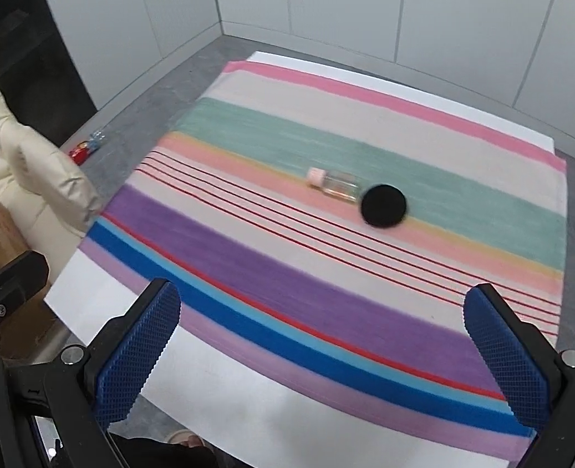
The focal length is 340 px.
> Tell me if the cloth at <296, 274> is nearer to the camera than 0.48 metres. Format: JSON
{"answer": true}
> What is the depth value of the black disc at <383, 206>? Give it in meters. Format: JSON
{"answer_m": 0.373}
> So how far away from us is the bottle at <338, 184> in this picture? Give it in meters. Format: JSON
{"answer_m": 0.395}
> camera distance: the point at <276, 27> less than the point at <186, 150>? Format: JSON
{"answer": false}
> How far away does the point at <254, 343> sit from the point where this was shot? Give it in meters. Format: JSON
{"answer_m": 0.323}
